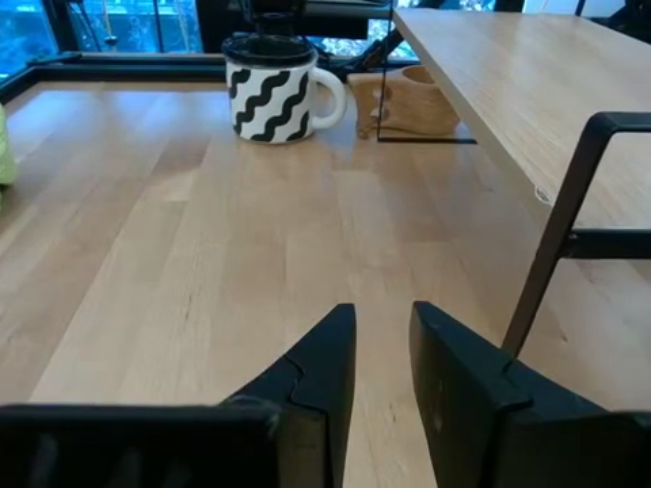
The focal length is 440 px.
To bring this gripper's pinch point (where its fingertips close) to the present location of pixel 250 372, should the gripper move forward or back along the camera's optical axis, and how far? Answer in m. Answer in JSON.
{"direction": "forward", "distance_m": 0.158}

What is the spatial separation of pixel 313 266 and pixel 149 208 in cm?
17.5

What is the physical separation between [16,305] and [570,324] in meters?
0.386

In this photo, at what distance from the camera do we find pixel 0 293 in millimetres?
319

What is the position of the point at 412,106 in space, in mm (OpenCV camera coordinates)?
(107, -168, 532)

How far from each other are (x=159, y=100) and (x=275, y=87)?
0.253 m

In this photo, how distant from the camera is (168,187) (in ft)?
1.466

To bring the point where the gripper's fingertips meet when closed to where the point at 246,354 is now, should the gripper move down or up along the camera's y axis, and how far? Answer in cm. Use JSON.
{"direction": "down", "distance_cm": 4.9}

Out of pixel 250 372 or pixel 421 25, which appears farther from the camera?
pixel 421 25

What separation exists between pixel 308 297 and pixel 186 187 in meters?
0.203

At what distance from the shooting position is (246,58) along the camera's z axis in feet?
1.556

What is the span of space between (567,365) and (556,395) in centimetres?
25.2

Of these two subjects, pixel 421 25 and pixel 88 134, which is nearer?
pixel 421 25

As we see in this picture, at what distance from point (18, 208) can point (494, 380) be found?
0.464 m

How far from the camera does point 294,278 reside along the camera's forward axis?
1.107 ft

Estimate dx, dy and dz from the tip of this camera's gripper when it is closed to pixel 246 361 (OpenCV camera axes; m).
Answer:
(-0.064, 0.052, 0.165)

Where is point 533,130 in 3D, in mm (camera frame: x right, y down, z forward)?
(96, -52, 199)

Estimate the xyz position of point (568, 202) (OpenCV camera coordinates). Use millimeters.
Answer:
(83, -14, 145)

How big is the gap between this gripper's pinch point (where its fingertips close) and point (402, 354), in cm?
18.2

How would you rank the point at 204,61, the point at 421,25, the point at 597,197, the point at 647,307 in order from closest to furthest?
1. the point at 597,197
2. the point at 647,307
3. the point at 421,25
4. the point at 204,61

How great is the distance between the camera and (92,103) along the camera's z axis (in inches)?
25.10

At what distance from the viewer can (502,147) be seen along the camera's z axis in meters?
0.185

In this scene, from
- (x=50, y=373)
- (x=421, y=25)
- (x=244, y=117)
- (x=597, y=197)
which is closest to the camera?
(x=597, y=197)

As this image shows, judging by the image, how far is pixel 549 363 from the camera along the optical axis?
273mm

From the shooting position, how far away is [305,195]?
1.434 feet

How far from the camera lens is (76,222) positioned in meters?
0.392

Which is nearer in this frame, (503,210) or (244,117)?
(503,210)
